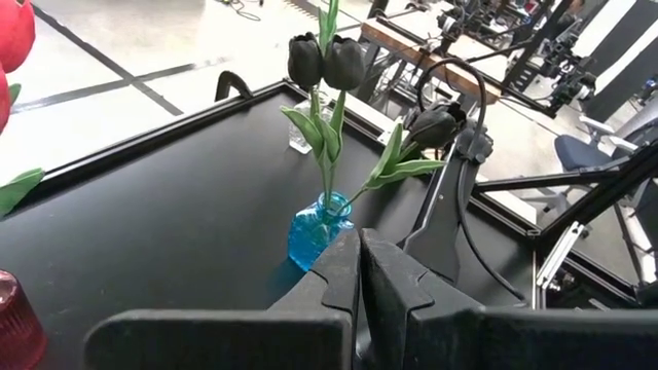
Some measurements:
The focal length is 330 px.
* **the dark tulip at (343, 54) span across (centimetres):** 3
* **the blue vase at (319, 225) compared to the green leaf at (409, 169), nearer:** green leaf
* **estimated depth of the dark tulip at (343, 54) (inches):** 11
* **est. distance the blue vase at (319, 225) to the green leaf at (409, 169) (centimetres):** 16
